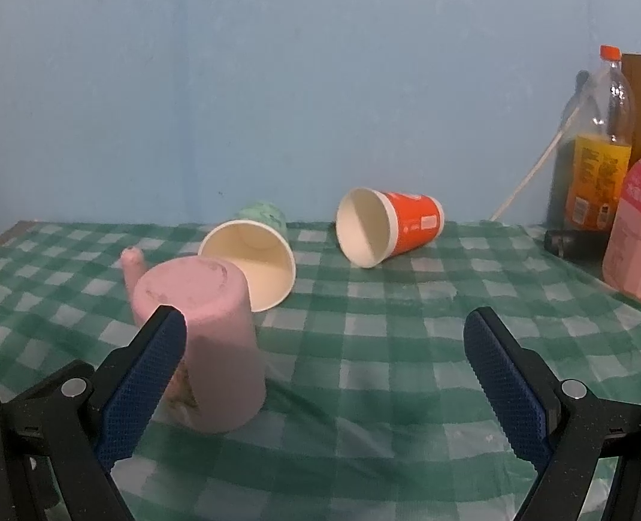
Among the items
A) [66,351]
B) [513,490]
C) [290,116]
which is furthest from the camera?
[290,116]

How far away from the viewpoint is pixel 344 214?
16.36 inches

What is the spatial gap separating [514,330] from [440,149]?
10.00 inches

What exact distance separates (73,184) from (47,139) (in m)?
0.091

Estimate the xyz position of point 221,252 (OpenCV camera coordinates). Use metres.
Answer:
(-0.089, -0.006, 0.328)

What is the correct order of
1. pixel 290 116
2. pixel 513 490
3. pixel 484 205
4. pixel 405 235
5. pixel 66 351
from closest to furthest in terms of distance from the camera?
pixel 513 490, pixel 66 351, pixel 405 235, pixel 290 116, pixel 484 205

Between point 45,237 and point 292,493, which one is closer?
point 292,493

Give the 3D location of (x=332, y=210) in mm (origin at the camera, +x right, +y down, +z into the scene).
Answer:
(15, -66, 482)

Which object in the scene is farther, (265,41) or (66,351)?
(265,41)

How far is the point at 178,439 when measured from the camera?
20.2cm

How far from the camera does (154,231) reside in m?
0.473

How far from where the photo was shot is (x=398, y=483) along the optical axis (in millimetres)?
177

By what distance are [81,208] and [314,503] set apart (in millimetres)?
541

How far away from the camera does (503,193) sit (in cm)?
45.8

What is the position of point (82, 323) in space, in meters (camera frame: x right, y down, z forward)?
(-0.219, 0.065, 0.289)

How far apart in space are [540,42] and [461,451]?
0.469 m

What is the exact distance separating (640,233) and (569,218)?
0.553 feet

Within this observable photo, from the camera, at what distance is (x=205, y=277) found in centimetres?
19.8

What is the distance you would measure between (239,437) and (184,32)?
0.442m

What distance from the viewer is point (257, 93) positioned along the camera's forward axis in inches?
16.28

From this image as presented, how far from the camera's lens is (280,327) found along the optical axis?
309mm

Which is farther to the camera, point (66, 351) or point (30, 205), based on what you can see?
point (30, 205)

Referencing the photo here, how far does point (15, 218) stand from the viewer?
1.698 feet
